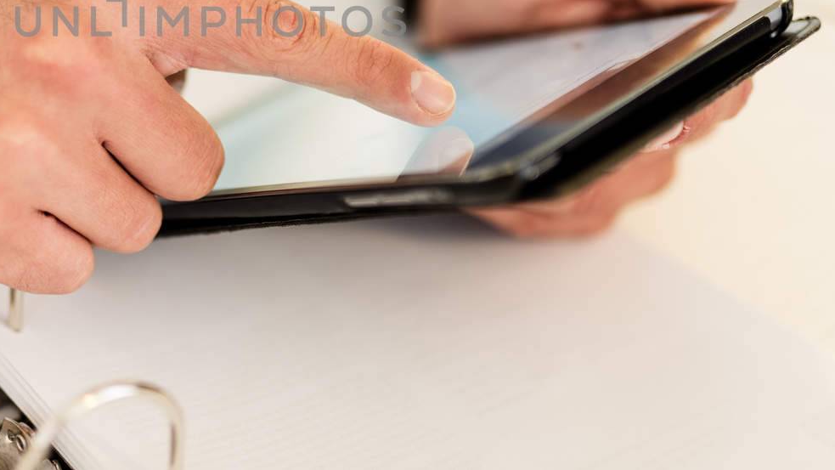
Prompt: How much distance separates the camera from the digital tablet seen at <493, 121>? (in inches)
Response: Approximately 16.9 inches.

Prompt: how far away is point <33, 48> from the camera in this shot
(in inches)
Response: About 15.9 inches.

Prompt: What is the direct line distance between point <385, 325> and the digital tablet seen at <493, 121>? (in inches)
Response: Roughly 2.8 inches in a straight line.

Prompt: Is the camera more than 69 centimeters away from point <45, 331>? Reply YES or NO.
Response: NO

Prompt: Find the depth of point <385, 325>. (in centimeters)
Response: Looks like 45.0 centimeters.

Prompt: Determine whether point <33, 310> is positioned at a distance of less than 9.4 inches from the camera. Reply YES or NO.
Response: NO

